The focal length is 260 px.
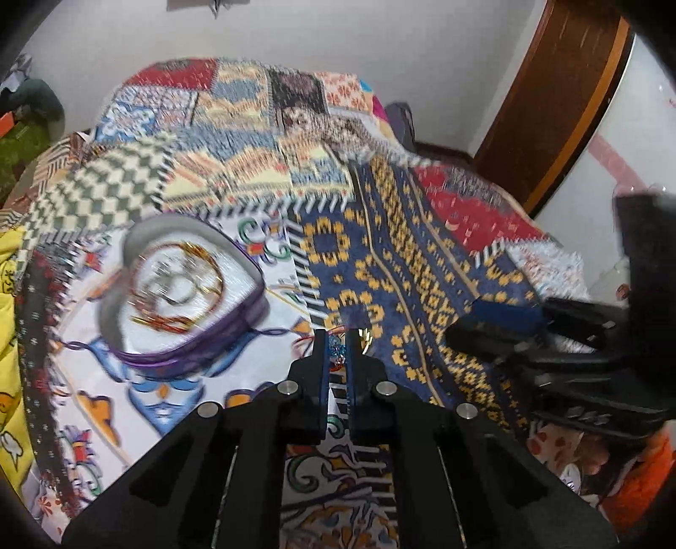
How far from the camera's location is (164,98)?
367 millimetres

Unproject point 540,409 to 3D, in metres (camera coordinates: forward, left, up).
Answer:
(0.064, -0.075, -0.051)

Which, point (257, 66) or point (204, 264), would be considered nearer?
point (204, 264)

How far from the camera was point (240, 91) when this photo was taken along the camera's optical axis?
46.1cm

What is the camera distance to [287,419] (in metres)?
0.07

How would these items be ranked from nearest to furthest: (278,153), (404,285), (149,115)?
(404,285) < (278,153) < (149,115)

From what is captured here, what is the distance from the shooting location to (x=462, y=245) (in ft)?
0.73

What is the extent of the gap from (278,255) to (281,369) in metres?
0.09

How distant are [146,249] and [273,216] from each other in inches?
3.97

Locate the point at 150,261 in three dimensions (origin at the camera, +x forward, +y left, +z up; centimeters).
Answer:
(12.7, 11.4, 0.6)

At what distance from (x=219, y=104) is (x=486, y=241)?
1.804 ft

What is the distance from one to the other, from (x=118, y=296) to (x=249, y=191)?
12.8 centimetres

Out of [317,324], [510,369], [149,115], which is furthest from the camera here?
[149,115]

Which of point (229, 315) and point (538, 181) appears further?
point (538, 181)

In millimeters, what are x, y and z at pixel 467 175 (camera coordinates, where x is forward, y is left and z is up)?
(287, -165, 124)

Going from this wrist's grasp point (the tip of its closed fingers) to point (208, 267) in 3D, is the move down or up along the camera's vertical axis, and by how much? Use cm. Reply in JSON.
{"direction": "up", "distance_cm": 3.8}

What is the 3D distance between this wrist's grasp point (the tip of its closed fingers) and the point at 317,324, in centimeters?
3.3

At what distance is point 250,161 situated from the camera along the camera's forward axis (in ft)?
0.69

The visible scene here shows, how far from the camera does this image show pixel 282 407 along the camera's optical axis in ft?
0.23

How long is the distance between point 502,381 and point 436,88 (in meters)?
1.84

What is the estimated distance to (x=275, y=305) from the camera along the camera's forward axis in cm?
16.3

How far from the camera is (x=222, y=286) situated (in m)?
0.14

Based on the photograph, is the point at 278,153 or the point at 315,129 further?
the point at 315,129

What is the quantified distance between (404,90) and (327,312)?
169.8 centimetres

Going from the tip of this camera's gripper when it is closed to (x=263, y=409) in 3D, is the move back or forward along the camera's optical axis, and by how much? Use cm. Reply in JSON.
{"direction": "back", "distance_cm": 6.2}

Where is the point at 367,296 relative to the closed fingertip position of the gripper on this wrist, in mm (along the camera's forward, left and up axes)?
(50, -20, 18)

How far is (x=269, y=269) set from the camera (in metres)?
0.18
